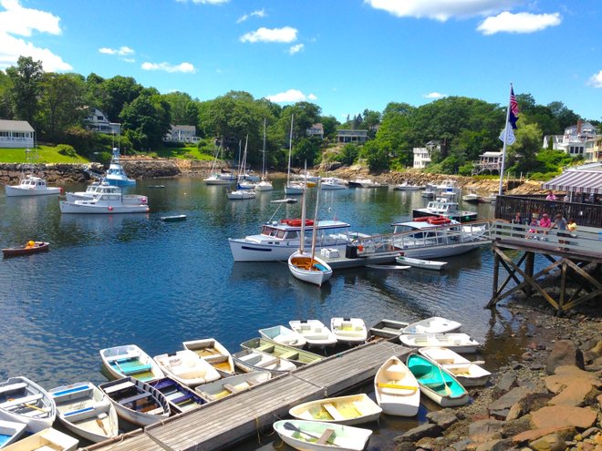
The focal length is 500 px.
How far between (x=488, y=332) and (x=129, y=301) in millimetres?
21901

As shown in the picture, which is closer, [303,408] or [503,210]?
[303,408]

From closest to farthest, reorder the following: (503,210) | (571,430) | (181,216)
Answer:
1. (571,430)
2. (503,210)
3. (181,216)

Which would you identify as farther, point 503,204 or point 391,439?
point 503,204

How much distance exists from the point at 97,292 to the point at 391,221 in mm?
44836

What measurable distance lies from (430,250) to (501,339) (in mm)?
19319

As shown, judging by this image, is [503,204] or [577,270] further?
[503,204]

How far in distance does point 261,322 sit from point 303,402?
37.0ft

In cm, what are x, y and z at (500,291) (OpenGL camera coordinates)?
(1239, -408, -3100)

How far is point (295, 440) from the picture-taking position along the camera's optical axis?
1552 cm

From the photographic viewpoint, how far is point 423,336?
2486 cm

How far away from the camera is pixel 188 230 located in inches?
2261

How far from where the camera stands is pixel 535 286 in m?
28.9

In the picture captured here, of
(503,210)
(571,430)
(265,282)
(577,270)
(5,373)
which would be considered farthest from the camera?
(265,282)

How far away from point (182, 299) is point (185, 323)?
15.4ft

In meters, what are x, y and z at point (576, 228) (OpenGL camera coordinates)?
(14.75, -0.15, -26.67)

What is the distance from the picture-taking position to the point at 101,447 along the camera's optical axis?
1492 centimetres

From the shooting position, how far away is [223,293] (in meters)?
34.3

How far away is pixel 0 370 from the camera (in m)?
22.1

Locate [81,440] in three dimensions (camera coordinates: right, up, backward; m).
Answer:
(-7.50, -7.36, -17.05)

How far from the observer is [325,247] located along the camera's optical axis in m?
43.8

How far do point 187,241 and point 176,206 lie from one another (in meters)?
28.6

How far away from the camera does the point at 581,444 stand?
41.3ft
